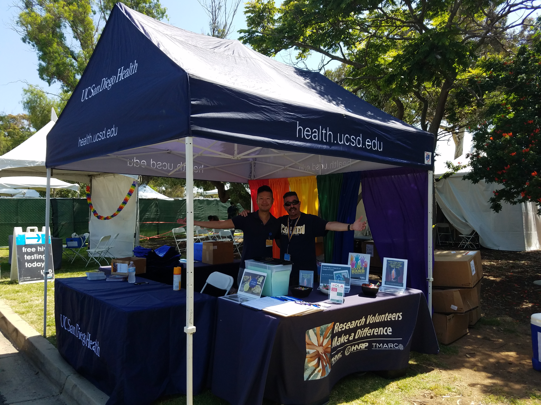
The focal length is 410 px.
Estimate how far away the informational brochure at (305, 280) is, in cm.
354.9
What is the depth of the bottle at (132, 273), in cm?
398.7
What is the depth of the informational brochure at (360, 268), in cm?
389.0
